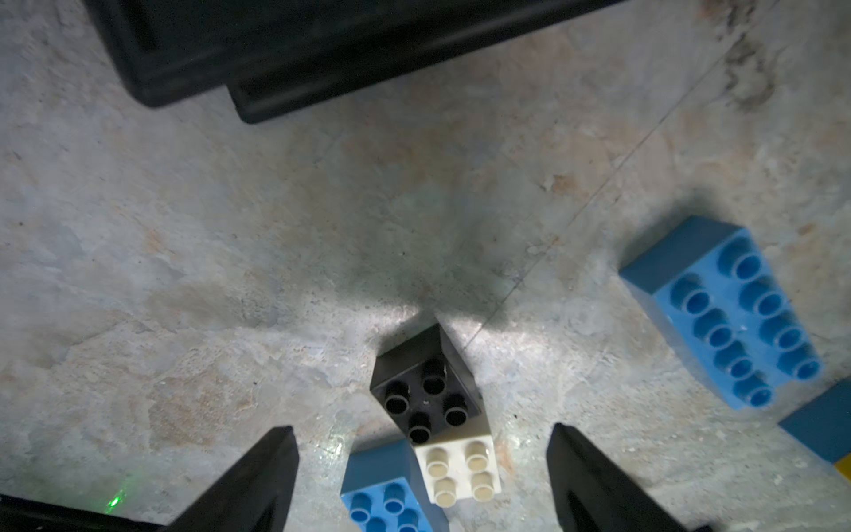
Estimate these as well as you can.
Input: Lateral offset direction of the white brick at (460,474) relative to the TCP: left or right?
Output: Right.
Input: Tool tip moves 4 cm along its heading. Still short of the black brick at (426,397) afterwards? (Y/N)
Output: N.
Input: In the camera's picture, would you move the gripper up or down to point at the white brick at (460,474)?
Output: Down.
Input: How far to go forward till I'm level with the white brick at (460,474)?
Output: About 1.3 cm.
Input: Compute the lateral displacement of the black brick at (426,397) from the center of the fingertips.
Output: Right by 0.2 cm.
